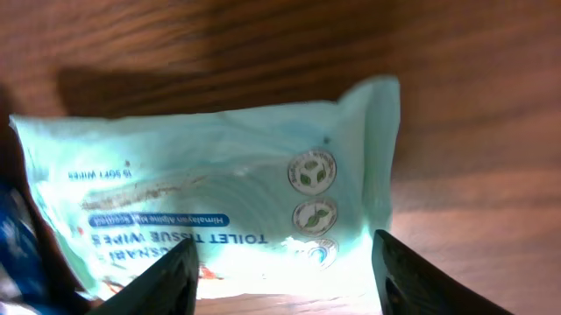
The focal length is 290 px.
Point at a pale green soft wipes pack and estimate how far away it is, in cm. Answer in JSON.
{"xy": [258, 180], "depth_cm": 8.9}
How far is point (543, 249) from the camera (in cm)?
11.0
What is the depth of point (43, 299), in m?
0.131
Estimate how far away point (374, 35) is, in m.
0.096
